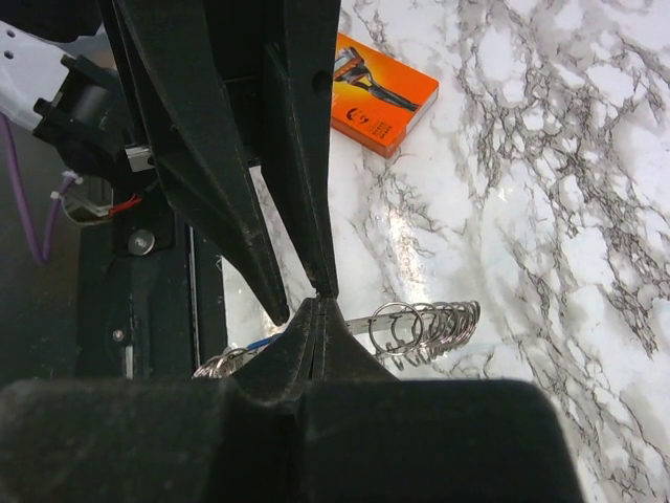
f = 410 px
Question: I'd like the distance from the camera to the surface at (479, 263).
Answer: approx. 15.8 inches

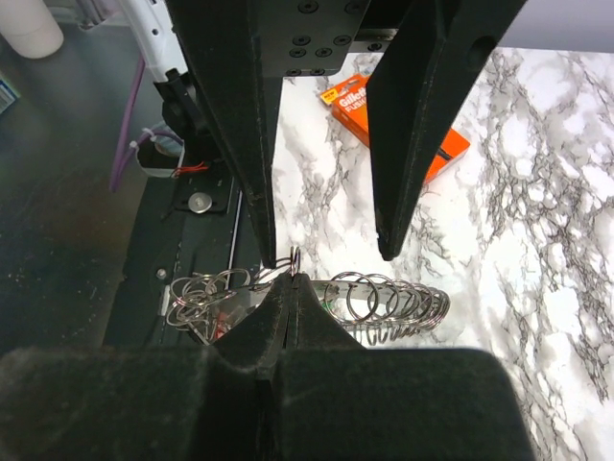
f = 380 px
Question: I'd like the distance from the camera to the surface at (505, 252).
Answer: approx. 18.4 inches

